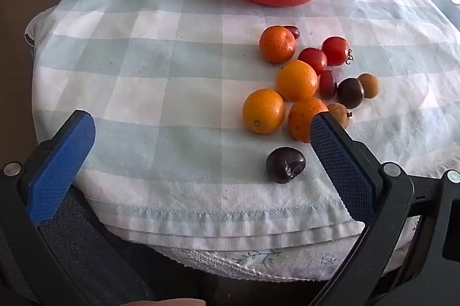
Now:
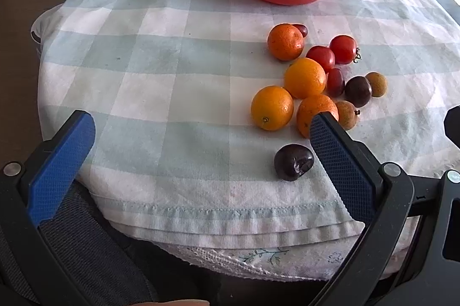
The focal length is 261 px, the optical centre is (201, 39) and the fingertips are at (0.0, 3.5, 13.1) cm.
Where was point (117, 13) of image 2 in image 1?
[109, 16]
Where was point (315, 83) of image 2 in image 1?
[306, 86]
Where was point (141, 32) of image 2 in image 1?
[133, 35]
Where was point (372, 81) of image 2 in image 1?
[365, 83]
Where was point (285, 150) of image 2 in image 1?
[277, 153]
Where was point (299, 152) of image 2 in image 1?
[290, 154]
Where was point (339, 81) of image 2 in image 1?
[331, 82]
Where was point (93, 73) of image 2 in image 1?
[87, 77]
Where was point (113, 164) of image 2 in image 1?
[107, 168]
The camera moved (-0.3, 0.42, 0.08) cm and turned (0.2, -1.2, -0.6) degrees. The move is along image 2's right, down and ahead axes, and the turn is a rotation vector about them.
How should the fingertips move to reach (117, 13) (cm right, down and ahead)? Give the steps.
Match in image 1: (109, 16)
Lens distortion: small
Without the rotation = (109, 16) rotated by (-0.2, 1.2, 0.6) degrees = (115, 16)
Disparity in y = 16 − 13 = 3 px, too small to triangulate
Depth ≈ 33.5 cm
Right of the camera ≈ -11.3 cm
Down from the camera ≈ -3.5 cm
From the fingertips = (right, down, depth) − fingertips = (-11.3, -3.5, 33.5) − (0.0, 3.5, 13.1) = (-11.3, -7.0, 20.4) cm
Between the fingers? no
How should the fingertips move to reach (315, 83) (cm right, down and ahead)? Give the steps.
Match in image 1: (306, 86)
Lens distortion: too large to triangulate
Depth ≈ 21.3 cm
Right of the camera ≈ 10.0 cm
Down from the camera ≈ 3.9 cm
From the fingertips = (right, down, depth) − fingertips = (10.0, 3.9, 21.3) − (0.0, 3.5, 13.1) = (10.0, 0.4, 8.2) cm
Between the fingers? no
